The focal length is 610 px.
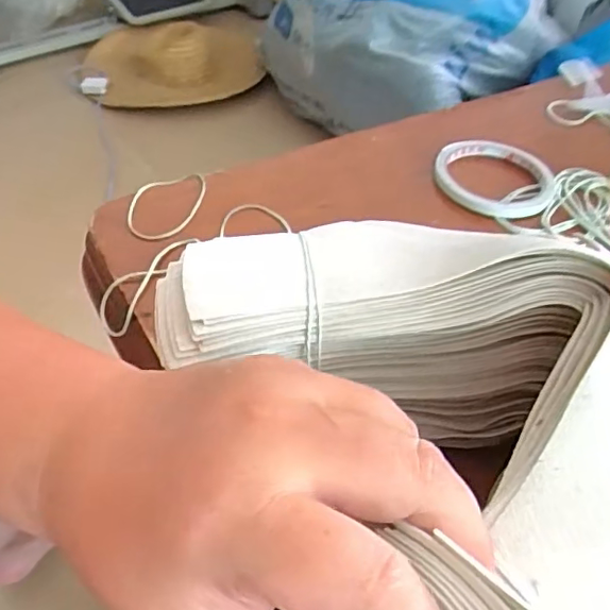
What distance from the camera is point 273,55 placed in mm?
1278

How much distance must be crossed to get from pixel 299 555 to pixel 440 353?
0.160 meters

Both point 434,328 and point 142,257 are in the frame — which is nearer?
point 434,328

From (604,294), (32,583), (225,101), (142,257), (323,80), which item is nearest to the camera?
(604,294)

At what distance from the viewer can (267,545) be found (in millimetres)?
138

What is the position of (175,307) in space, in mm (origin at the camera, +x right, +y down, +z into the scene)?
(-55, 1, 260)

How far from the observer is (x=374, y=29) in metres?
1.043

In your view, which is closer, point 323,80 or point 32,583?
point 32,583

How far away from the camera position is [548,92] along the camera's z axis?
23.82 inches

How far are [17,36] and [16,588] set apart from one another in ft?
4.423

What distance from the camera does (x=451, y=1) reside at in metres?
1.042

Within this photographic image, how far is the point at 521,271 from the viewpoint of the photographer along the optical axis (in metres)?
0.242

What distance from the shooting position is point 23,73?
1.364 m

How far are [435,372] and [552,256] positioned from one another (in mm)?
80

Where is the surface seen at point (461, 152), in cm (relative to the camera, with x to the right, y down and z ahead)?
(13.1, -12.7, 51.3)

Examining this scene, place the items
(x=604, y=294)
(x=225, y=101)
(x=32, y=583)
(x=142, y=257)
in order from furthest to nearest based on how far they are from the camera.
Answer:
1. (x=225, y=101)
2. (x=32, y=583)
3. (x=142, y=257)
4. (x=604, y=294)

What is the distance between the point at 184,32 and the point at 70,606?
1.134 m

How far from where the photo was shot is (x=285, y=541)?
137mm

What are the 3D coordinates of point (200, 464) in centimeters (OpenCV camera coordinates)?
(-2.6, 3.9, 15.2)

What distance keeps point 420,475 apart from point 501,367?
0.145 metres

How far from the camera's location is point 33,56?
1.430 metres

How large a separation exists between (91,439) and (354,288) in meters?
0.121
